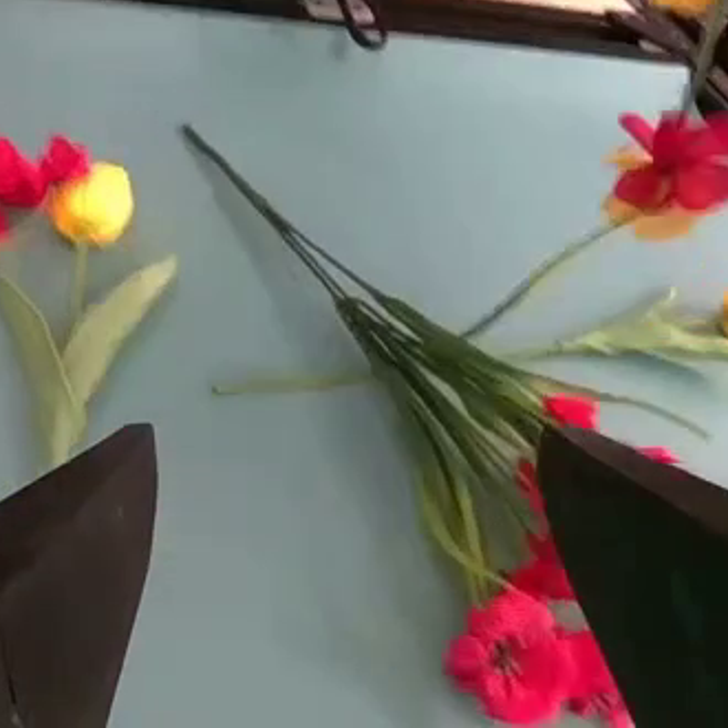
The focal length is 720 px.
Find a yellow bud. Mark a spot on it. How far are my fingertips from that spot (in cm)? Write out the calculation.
Where the fingertips would meet: at (365, 451), depth ≈ 10.9 cm
Yellow bud: at (93, 204), depth ≈ 31.8 cm
Ahead = object depth - fingertip depth = 31.8 - 10.9 = 20.9 cm
Right of the fingertips ≈ -10.0 cm
Down from the fingertips ≈ -7.4 cm
Distance = √(ahead² + right² + down²) = √(20.9² + (-10.0)² + (-7.4)²) = 24.3 cm
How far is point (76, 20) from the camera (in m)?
0.457
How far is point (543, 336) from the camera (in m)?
0.365
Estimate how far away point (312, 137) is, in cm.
43.1
